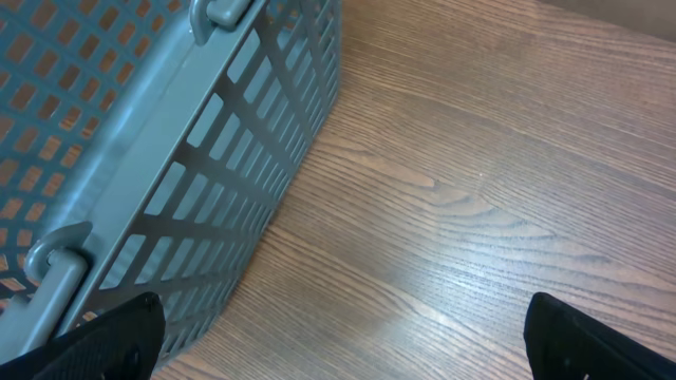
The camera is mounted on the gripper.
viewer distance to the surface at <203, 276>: 24.7 cm.
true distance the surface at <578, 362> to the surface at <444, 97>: 36.4 cm.
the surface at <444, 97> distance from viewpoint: 39.7 cm.
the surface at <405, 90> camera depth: 40.4 cm.
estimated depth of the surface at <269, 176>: 28.6 cm.
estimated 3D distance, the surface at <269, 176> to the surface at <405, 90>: 20.9 cm.
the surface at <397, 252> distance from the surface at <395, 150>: 11.5 cm.
